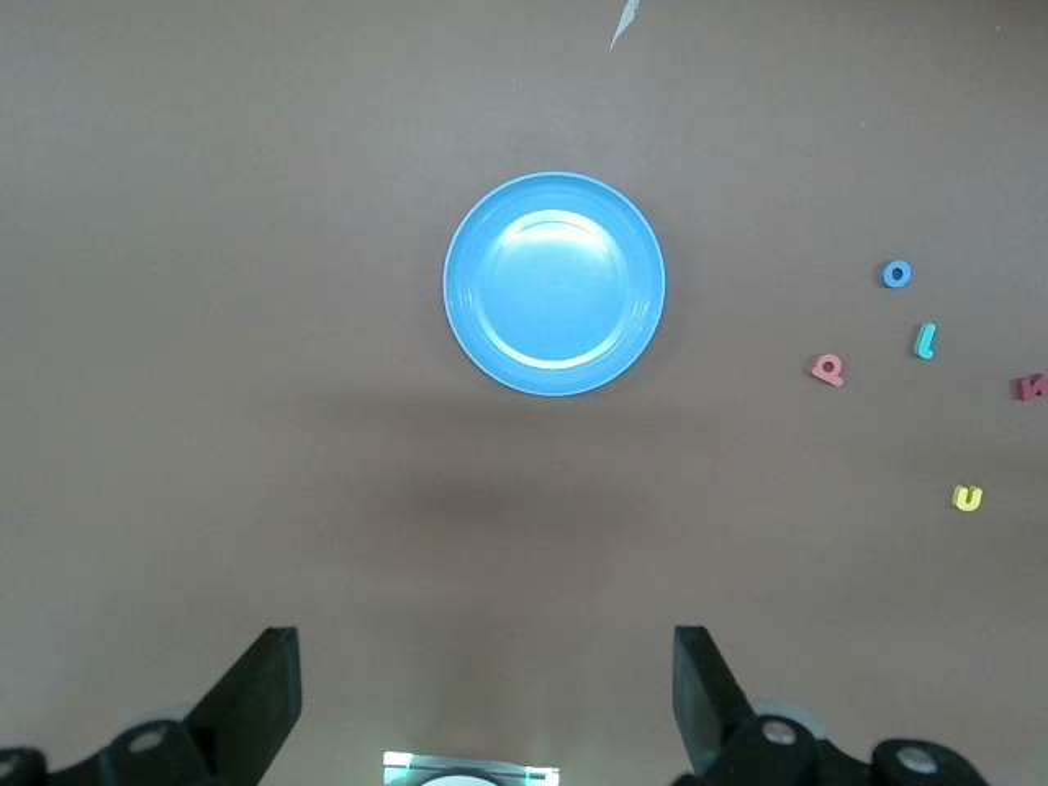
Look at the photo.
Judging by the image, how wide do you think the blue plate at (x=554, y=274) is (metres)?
For the blue plate at (x=554, y=274), the width is 0.196 m.
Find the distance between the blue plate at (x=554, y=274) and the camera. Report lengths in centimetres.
Along the camera's viewing axis, the blue plate at (x=554, y=274) is 57.9 cm out.
